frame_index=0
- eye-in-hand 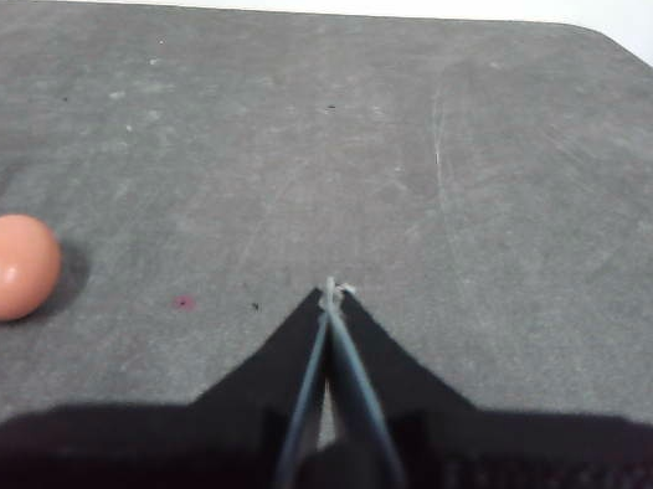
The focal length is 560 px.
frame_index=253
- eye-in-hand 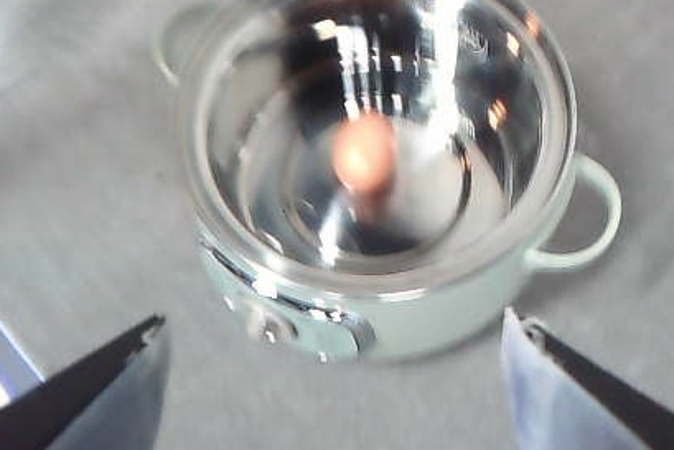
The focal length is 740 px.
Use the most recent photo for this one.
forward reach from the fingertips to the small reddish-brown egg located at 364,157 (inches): 13.2
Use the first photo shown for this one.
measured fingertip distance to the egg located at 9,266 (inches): 7.6
